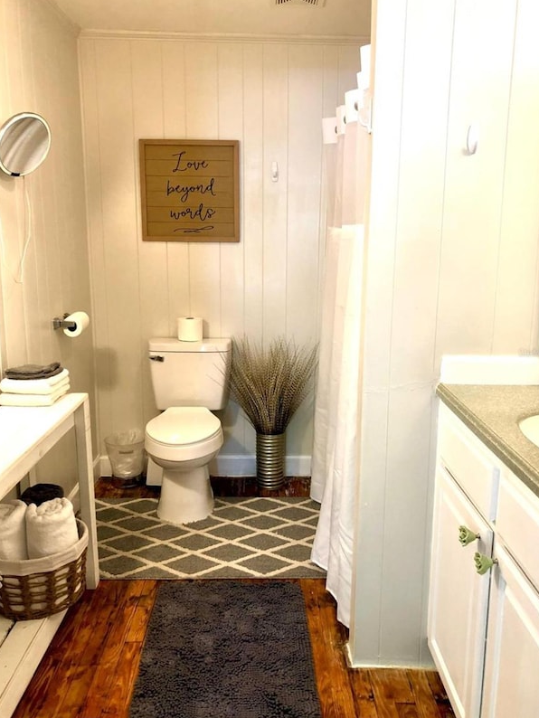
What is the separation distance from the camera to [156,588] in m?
2.36

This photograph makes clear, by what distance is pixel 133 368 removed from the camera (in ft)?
10.9

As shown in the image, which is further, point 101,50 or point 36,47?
point 101,50

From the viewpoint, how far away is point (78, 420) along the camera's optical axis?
2.23m

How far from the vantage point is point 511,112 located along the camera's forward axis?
1.65 metres

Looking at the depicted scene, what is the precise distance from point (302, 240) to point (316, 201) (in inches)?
8.5

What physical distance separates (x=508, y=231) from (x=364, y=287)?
16.9 inches

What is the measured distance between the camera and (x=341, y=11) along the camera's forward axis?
263 cm

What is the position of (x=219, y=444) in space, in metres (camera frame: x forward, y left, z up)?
(2.84, 0.23, -0.40)

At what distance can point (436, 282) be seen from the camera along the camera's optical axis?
1739 mm

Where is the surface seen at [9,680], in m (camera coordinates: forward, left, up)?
(1.73, 0.73, -0.90)

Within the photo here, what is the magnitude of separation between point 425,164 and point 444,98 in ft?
0.59

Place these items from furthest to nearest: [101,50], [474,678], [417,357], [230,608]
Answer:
[101,50] > [230,608] > [417,357] > [474,678]

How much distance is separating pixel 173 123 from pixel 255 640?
2.42 meters

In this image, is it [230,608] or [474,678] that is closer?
[474,678]

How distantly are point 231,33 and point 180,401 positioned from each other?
183 centimetres

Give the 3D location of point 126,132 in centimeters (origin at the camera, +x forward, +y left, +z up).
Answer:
(309, 73, 115)

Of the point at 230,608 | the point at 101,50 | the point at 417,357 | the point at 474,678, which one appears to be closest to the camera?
the point at 474,678

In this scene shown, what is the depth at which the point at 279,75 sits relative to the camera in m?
3.03

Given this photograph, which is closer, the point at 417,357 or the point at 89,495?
the point at 417,357

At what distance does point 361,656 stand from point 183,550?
0.97m

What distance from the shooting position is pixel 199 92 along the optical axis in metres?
3.05

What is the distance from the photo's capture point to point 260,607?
224cm
